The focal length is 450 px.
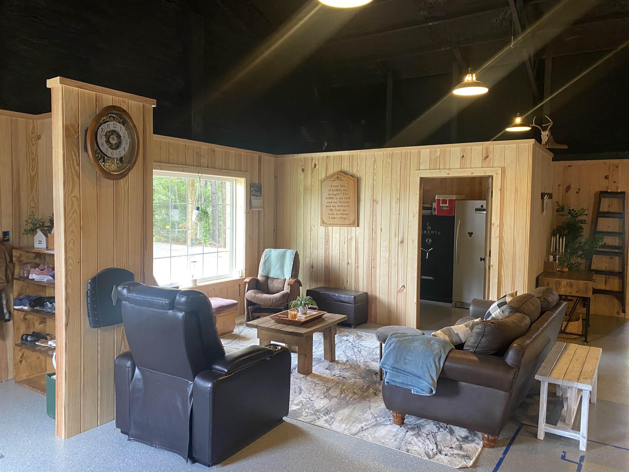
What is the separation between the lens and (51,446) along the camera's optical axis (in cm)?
271

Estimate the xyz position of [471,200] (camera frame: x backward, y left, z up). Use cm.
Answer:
(-677, -236, 53)

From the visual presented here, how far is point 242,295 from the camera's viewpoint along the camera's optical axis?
20.1 feet

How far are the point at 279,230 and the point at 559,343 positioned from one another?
4080 millimetres

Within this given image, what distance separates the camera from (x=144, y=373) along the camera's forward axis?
8.93 feet

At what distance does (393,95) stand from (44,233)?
229 inches

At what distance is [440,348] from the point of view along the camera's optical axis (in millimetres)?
2854

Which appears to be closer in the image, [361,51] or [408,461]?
[408,461]

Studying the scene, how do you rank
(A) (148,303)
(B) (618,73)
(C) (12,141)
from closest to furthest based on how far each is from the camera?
(A) (148,303) → (C) (12,141) → (B) (618,73)

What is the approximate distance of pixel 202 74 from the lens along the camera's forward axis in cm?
564

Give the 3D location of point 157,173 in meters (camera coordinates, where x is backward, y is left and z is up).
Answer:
(-5.02, 1.76, 0.71)

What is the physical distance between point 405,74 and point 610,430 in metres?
5.88

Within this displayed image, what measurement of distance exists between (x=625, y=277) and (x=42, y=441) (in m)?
7.02

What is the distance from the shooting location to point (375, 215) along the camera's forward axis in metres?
5.84

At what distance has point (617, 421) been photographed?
3191mm

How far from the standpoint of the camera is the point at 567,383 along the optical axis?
2783mm

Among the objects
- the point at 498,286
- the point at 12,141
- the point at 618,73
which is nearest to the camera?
the point at 12,141

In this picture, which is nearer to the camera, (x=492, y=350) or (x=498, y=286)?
(x=492, y=350)

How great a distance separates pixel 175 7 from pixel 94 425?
465cm

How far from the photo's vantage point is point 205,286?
5500 mm

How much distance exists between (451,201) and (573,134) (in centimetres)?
217

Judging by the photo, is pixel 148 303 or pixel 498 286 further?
pixel 498 286

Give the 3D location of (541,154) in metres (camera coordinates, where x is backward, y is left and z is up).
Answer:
(-5.33, -2.70, 0.96)
